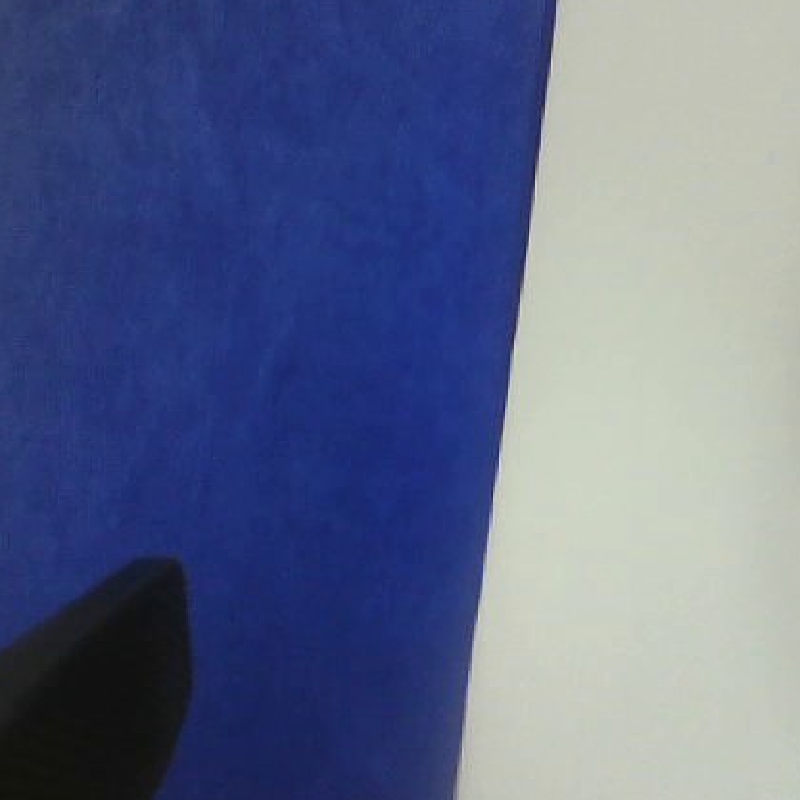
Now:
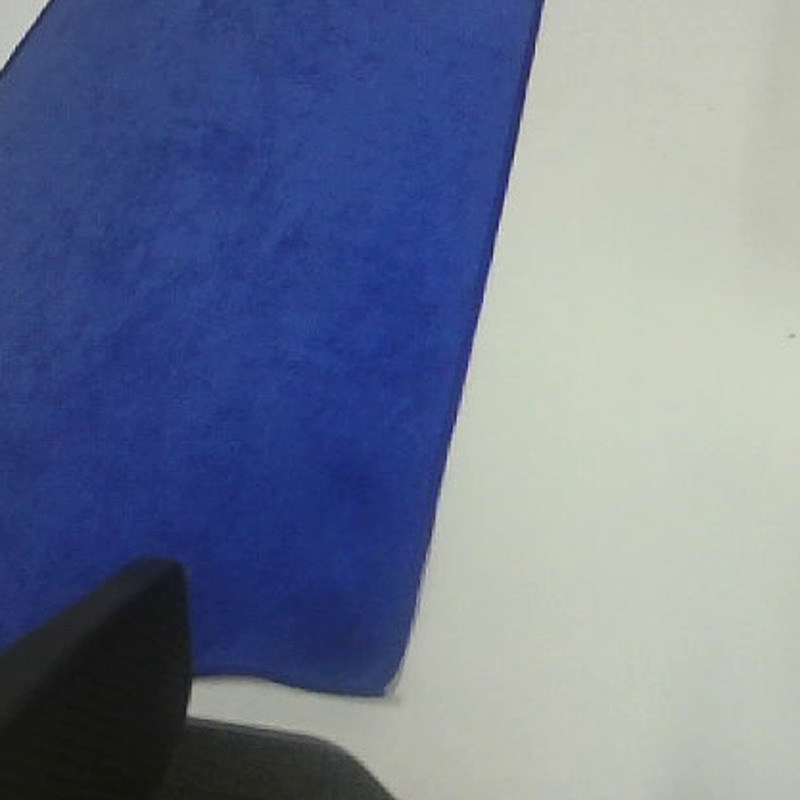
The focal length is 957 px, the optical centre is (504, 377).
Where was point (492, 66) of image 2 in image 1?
[497, 91]
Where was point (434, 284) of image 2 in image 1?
[445, 425]
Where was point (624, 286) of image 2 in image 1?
[654, 425]
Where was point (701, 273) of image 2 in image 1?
[741, 405]
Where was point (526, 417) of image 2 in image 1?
[549, 592]
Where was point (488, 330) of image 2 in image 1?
[506, 484]
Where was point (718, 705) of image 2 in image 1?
out of view
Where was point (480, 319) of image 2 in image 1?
[497, 469]
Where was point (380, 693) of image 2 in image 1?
out of view
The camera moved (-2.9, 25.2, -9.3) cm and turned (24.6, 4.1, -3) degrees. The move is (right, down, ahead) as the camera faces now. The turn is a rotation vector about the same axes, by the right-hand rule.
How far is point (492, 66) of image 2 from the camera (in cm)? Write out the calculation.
In image 1: (497, 91)
Lens distortion: small
Corrected for the turn = (497, 91) rotated by (-24.6, -4.1, 3) degrees = (433, 509)
Shift in y = 509 - 66 = 443 px
Pixels from centre = 509 - 377 = 132 px
Depth = (focal length × move down - pixels from centre × move ahead) / shift = (957 × 25.2 - 132 × (-9.3)) / 443 = (24116.4 - (-1227.6)) / 443 = 25344 / 443 = 57.2 cm
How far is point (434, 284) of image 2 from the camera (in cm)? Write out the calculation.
In image 1: (445, 425)
Lens distortion: small
Corrected for the turn = (445, 425) rotated by (-24.6, -4.1, 3) degrees = (348, 871)
Shift in y = 871 - 284 = 587 px
Pixels from centre = 871 - 377 = 494 px
Depth = (focal length × move down - pixels from centre × move ahead) / shift = (957 × 25.2 - 494 × (-9.3)) / 587 = (24116.4 - (-4594.2)) / 587 = 28710.6 / 587 = 48.9 cm
